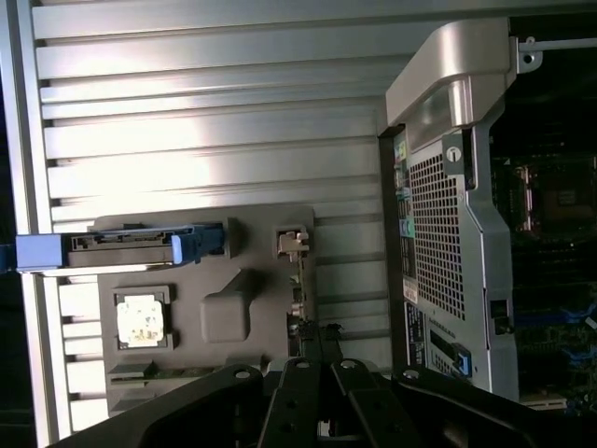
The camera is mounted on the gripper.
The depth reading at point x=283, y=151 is 0.368 m.
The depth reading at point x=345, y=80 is 0.366 m.
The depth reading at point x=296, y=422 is 0.077 m.
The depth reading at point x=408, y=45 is 0.362 m.
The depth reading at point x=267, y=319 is 0.369 m.
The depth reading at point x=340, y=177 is 0.369 m.
